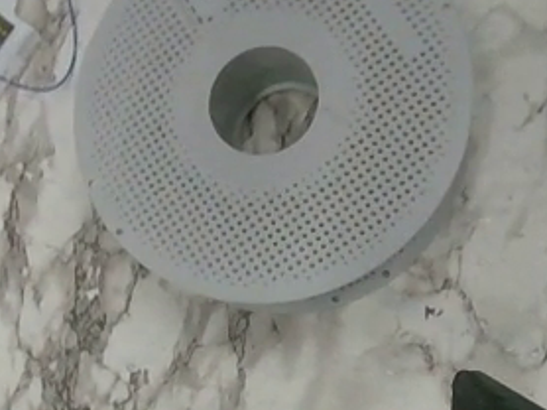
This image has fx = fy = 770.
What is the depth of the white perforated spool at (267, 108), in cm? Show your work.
Actual span ≈ 19.6 cm
Endpoints: (77, 108), (469, 108)
Span in pixels = 469 − 77 = 392 px
Depth = focal length × actual span ÷ span in pixels = 770 × 19.6 ÷ 392 = 38.5 cm
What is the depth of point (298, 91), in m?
0.444
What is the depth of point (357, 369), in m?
0.419
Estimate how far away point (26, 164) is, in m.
0.480
